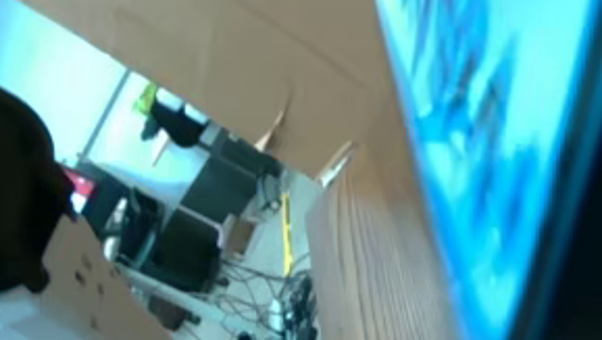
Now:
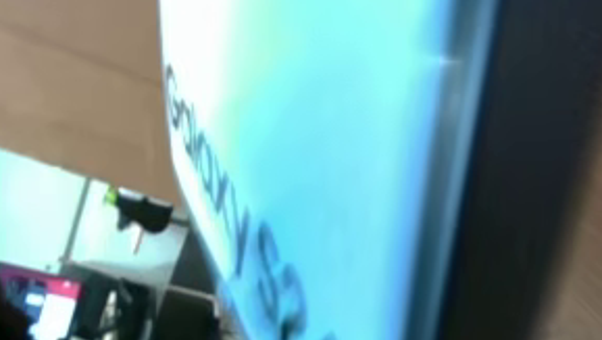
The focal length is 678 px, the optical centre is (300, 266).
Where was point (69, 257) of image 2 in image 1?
[87, 155]
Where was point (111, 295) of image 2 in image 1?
[121, 201]
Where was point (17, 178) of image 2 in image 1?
[53, 64]
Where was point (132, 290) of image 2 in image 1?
[142, 202]
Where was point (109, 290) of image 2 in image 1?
[120, 196]
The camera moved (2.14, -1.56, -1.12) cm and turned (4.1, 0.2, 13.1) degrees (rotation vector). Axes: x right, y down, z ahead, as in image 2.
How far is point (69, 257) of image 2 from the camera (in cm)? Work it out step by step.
Same point in image 1: (87, 155)
Lens distortion: small
Without the rotation = (87, 155) rotated by (-4.1, -0.2, -13.1) degrees = (72, 255)
Parallax in x = 72 - 69 = 3 px, too small to triangulate
Estimated depth ≈ 357.6 cm
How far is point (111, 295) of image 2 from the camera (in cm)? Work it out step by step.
Same point in image 1: (121, 201)
Lens distortion: small
Without the rotation = (121, 201) rotated by (-4.1, -0.2, -13.1) degrees = (114, 292)
Parallax in x = 114 - 111 = 3 px, too small to triangulate
Estimated depth ≈ 313.4 cm
